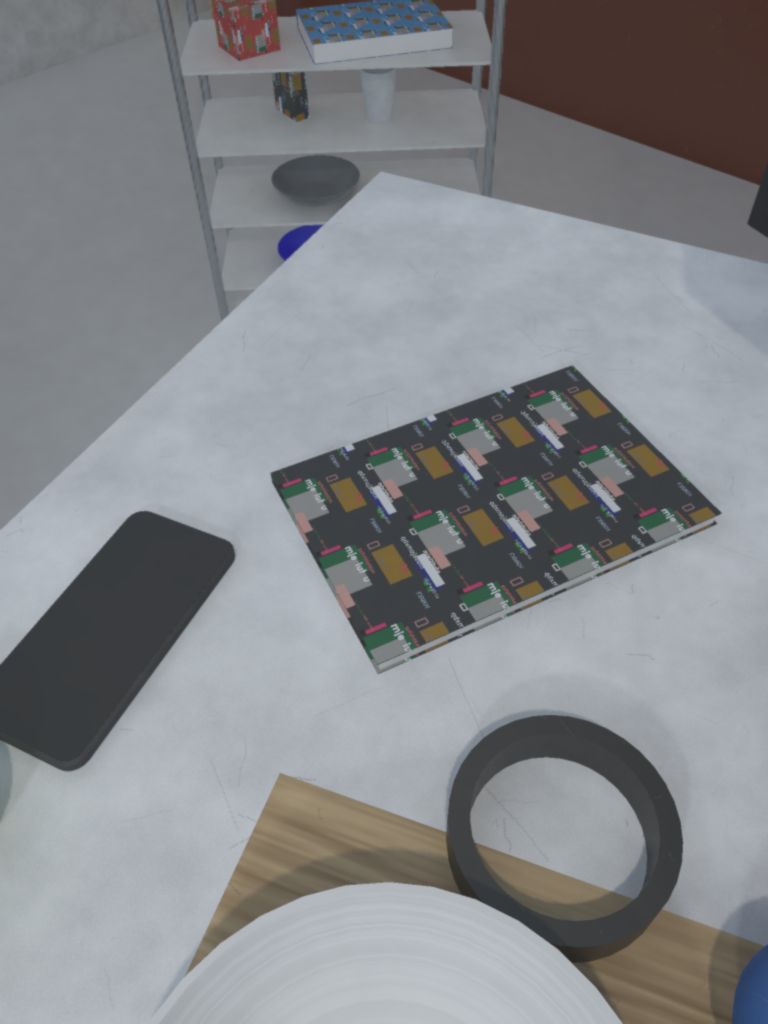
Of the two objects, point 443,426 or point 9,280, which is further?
point 9,280

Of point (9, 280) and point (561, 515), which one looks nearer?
point (561, 515)

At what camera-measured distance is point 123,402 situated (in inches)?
69.07

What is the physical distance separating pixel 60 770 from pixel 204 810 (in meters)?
0.072

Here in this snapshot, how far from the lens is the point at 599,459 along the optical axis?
494mm

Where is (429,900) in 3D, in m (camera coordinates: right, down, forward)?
(0.016, 0.137, 0.295)

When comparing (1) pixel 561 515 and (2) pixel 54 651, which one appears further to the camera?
(1) pixel 561 515

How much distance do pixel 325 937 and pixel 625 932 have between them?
0.112 m

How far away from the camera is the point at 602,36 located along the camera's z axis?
2.344 metres

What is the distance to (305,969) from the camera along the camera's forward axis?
0.303 meters

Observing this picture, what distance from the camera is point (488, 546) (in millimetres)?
453

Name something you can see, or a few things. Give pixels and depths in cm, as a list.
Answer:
- book (485, 512): 46.9 cm

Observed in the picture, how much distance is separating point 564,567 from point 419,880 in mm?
175

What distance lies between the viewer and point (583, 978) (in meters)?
0.276

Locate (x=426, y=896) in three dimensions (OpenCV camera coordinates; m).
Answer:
(0.015, 0.135, 0.295)

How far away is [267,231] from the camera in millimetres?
1901

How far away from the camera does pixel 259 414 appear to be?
0.541 meters

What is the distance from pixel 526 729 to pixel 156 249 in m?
2.029
